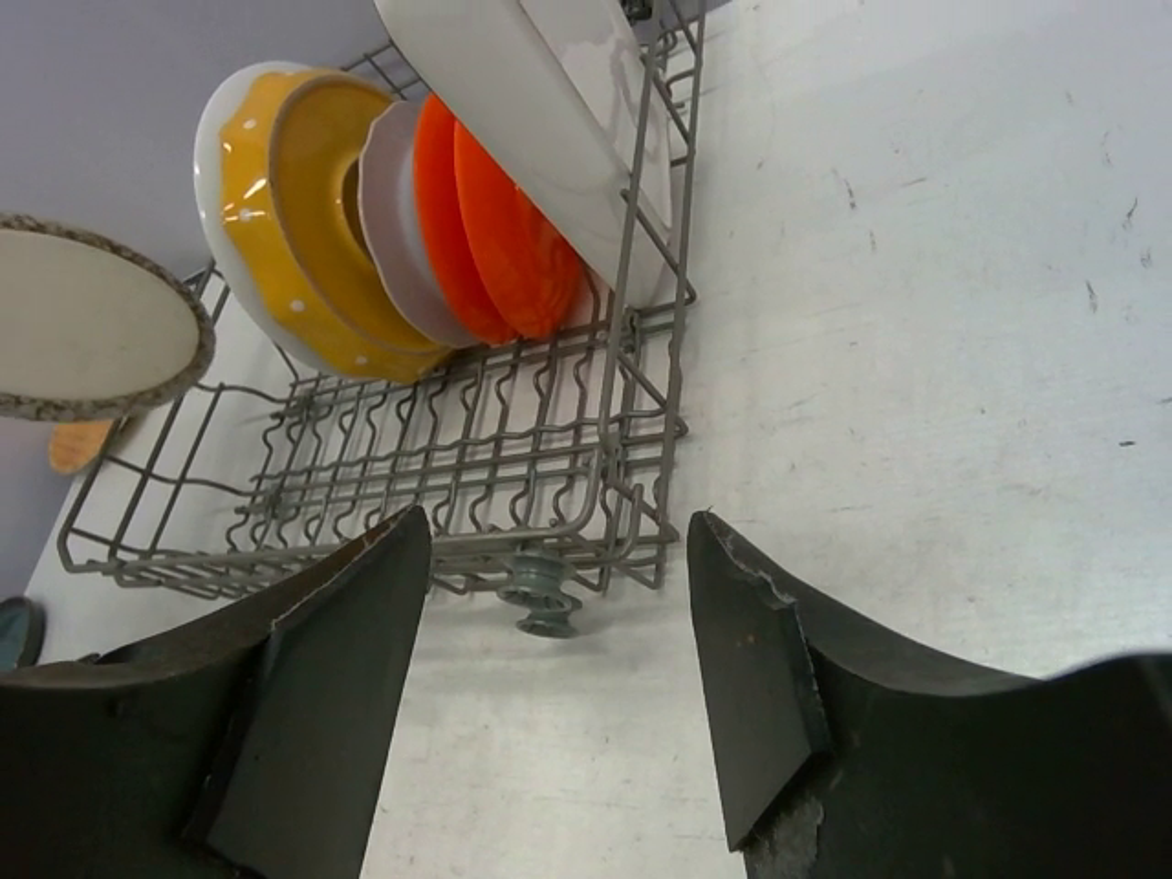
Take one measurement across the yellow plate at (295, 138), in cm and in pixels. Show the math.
Actual span ≈ 16.8 cm
Opposite edges: (285, 73), (356, 374)
Span in pixels = √((356 − 285)² + (374 − 73)²) = 309 px
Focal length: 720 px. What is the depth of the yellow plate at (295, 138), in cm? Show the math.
Distance from the camera = focal length × actual span / span in pixels = 720 × 16.8 / 309 = 39.1 cm
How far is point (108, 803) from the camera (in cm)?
5.5
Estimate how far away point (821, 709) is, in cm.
6.9
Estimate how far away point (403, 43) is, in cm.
23.2
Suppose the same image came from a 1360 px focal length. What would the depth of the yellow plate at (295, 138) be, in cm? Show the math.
Distance from the camera = focal length × actual span / span in pixels = 1360 × 16.8 / 309 = 73.9 cm
